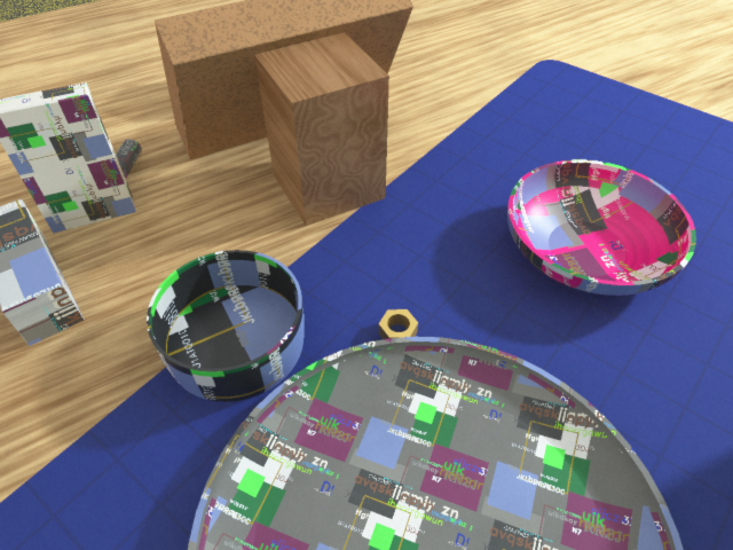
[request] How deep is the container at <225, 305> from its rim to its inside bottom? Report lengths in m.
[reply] 0.028
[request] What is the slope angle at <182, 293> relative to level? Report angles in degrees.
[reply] 87
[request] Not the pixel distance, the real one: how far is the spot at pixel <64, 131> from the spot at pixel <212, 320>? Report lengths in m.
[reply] 0.143
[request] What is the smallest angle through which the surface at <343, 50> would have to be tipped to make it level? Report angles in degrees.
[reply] 0
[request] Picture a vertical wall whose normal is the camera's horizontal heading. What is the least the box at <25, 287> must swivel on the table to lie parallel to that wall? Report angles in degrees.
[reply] 55
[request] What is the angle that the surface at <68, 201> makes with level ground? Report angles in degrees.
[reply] 90
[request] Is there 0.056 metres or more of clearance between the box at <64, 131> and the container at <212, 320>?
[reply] Yep.
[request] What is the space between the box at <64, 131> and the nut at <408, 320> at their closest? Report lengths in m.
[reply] 0.195
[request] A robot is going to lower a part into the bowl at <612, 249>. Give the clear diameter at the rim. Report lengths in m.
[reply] 0.105
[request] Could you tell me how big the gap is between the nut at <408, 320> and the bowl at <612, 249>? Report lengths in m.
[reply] 0.078
